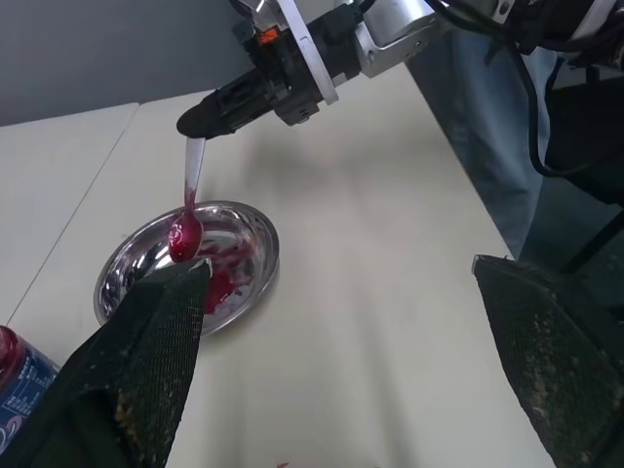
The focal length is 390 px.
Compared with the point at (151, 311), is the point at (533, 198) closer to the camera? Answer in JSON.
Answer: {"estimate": false}
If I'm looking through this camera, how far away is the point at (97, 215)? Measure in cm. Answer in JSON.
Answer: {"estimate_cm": 39.6}
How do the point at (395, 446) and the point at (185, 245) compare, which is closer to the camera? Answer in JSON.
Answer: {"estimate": "point at (395, 446)"}
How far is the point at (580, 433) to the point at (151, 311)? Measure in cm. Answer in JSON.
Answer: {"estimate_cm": 7.6}
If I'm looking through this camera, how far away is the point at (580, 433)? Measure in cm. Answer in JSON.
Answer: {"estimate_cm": 6.5}
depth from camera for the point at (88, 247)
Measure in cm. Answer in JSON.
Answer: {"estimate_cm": 36.1}
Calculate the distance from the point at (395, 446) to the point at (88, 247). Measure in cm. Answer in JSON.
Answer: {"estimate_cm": 31.4}
